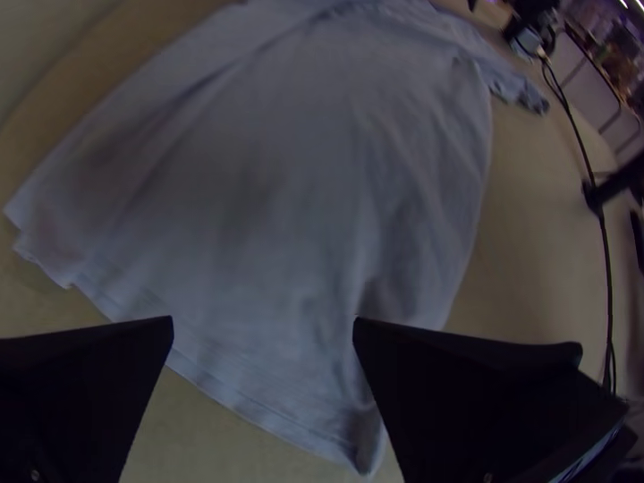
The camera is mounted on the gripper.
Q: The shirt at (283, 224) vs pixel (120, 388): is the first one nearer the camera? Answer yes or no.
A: no
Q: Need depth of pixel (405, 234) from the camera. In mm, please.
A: 221 mm
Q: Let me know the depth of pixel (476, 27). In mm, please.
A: 420 mm
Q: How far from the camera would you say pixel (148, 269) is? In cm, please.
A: 17.6 cm
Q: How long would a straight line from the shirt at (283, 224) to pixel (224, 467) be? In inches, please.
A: 6.5 in
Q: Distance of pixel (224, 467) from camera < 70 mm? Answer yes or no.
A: no
